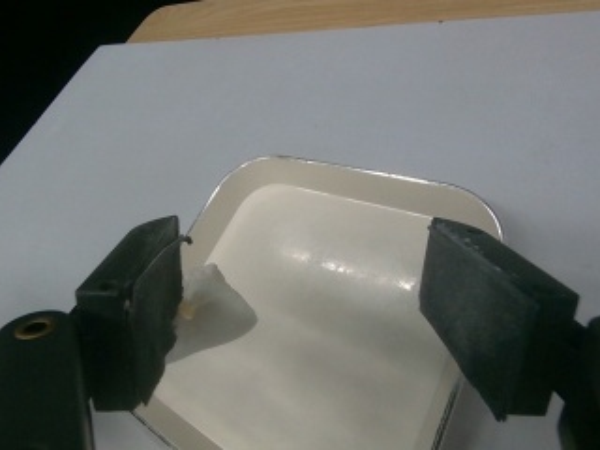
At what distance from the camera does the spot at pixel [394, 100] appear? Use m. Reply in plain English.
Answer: The camera is separated from the spot at pixel [394, 100] by 0.249m.
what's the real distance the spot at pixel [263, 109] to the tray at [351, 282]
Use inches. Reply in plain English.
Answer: Straight-line distance, the spot at pixel [263, 109] to the tray at [351, 282]: 6.0in.
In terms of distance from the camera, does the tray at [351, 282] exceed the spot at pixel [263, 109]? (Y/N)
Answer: N.
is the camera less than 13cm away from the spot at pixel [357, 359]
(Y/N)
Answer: N.
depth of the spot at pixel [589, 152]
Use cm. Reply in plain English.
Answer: The spot at pixel [589, 152] lies at roughly 19.0cm from the camera.
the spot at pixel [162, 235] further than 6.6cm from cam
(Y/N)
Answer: Y.
